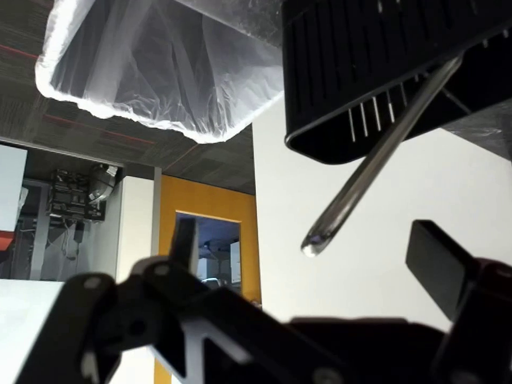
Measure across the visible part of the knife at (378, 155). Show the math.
Real size ≈ 11.4 cm
Edges: (306, 255), (448, 60)
Apparent size = √((448 − 306)² + (255 − 60)²) = 241 px
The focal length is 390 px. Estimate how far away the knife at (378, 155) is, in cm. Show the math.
Distance = focal length × real size / apparent size = 390 × 11.4 / 241 = 18.4 cm
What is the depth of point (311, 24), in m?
0.261
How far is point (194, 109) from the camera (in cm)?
79.1
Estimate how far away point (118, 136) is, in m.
2.364
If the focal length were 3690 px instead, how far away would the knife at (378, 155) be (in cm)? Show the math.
Distance = focal length × real size / apparent size = 3690 × 11.4 / 241 = 174.5 cm
